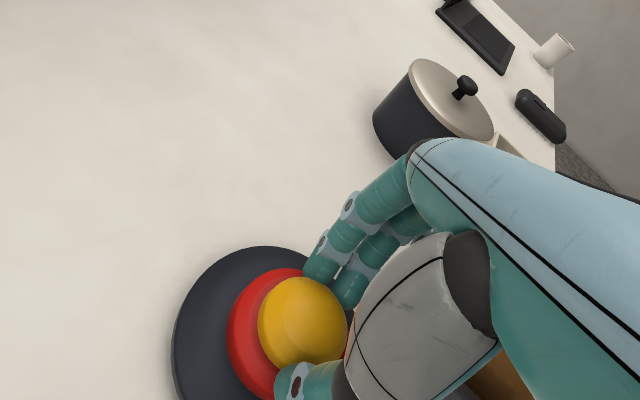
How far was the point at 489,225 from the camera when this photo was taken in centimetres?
8.1

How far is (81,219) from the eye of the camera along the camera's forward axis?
0.20m

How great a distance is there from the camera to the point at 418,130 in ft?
1.24

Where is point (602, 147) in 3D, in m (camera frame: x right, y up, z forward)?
(2.925, 0.544, 3.598)

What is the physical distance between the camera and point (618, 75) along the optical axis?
3.25 meters

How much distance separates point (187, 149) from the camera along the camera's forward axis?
0.27m

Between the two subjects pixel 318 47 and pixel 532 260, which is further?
pixel 318 47

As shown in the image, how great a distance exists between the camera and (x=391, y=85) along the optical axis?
1.674 ft

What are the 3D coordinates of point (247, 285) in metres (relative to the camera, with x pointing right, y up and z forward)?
(-0.044, -0.052, 0.211)

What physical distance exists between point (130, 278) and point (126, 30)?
223mm

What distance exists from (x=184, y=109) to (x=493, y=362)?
287 mm

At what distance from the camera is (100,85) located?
10.10 inches

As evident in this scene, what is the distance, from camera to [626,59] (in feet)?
10.39

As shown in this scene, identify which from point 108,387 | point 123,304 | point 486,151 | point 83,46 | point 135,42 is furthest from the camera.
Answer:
point 135,42

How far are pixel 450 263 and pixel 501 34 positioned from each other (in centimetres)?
121.7

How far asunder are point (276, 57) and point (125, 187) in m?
0.24

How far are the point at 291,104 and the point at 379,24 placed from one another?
1.174 feet

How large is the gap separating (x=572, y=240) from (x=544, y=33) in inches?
166.74

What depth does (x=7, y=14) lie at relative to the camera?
24.8cm

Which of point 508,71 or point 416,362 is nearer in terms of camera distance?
point 416,362

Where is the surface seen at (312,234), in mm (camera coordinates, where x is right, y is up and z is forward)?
(-6, -28, 285)

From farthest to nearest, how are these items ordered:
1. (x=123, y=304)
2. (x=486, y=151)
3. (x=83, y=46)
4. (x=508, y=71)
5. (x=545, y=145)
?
(x=508, y=71) > (x=545, y=145) > (x=83, y=46) > (x=123, y=304) > (x=486, y=151)

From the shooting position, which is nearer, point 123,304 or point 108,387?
point 108,387
